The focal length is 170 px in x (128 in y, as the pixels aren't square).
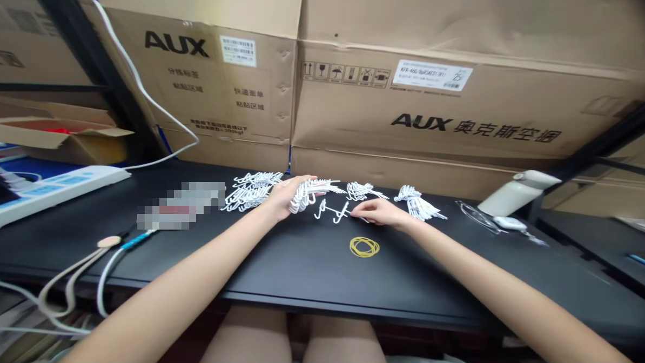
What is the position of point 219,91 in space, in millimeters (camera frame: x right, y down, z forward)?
(-235, -271, 396)

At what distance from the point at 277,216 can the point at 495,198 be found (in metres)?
0.599

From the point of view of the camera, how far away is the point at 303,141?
463 millimetres

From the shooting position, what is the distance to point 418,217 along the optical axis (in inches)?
15.56

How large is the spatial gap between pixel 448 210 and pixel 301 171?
47.2cm

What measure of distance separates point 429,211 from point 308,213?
27.8 centimetres

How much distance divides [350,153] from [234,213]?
0.348 m

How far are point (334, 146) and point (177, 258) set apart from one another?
41.8cm

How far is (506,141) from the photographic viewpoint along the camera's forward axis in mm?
414

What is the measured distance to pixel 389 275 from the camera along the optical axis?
281mm

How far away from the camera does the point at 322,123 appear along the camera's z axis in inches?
16.67

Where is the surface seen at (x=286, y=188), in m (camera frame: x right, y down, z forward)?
(-0.063, 0.016, 0.294)

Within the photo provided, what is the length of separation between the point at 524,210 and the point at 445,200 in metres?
0.248

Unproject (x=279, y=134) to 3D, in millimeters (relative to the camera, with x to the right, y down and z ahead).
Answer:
(-115, -167, 459)

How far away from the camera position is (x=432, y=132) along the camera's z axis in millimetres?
411

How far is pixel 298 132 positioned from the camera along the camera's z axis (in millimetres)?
451

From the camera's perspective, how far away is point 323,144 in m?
0.463

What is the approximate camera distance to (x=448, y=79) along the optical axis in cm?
34.4
